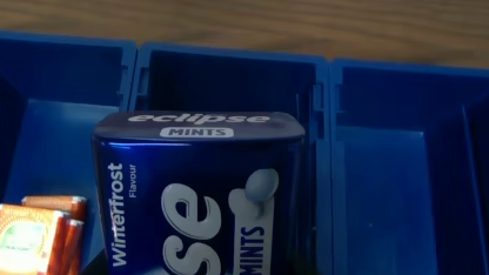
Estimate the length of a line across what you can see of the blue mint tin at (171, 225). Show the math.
Real span ≈ 3.5 cm
Opposite edges: (104, 225), (292, 225)
Apparent span = 292 − 104 = 188 px
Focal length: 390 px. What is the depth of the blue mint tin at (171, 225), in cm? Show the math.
Distance = focal length × real span / apparent span = 390 × 3.5 / 188 = 7.3 cm
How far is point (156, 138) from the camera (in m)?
0.07
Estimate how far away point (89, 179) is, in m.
0.25
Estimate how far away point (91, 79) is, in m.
0.23
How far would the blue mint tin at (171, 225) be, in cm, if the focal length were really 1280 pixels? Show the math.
Distance = focal length × real span / apparent span = 1280 × 3.5 / 188 = 23.8 cm
